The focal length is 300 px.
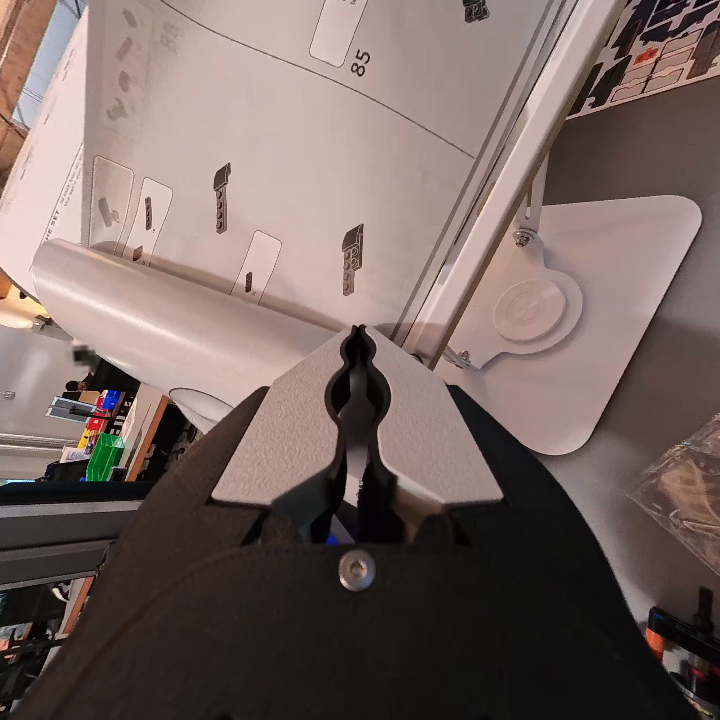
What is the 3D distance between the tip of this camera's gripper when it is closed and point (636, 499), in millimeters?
218

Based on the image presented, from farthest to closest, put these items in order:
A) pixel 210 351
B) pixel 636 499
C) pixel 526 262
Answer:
pixel 526 262 > pixel 636 499 > pixel 210 351

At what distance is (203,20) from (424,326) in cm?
18.7

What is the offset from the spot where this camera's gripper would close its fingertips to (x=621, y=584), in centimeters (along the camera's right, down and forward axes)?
(16.9, 16.0, 4.3)

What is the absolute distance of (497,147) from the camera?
0.147 metres

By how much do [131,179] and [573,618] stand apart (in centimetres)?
24.5

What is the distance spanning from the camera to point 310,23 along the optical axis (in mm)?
147

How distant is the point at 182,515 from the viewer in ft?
0.199

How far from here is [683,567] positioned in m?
0.179

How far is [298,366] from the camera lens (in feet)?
0.341

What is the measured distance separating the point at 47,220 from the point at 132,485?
345mm

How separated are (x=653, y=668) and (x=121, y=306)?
0.662ft

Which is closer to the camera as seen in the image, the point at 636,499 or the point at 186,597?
the point at 186,597

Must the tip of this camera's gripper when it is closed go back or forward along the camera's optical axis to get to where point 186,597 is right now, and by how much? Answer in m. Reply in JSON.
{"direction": "back", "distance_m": 0.106}

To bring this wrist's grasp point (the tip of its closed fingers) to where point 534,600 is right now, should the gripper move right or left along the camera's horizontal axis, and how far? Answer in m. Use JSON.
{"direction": "right", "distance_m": 0.026}

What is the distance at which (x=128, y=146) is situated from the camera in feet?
0.545

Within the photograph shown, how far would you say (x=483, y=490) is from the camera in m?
0.065

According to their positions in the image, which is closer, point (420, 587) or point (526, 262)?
point (420, 587)

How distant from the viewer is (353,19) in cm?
14.6

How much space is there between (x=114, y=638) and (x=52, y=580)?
66.6 cm

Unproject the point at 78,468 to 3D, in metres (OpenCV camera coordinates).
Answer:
(-2.640, 1.016, 2.837)

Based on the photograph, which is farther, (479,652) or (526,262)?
(526,262)

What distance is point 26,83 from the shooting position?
4.644 m

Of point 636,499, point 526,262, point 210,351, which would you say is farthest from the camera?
point 526,262

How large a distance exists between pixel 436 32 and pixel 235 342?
17.7cm

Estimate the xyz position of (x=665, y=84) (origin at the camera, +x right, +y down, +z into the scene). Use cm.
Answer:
(26.9, -24.3, 26.6)

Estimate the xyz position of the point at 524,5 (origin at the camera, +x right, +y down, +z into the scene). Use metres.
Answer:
(0.078, -0.169, 0.144)
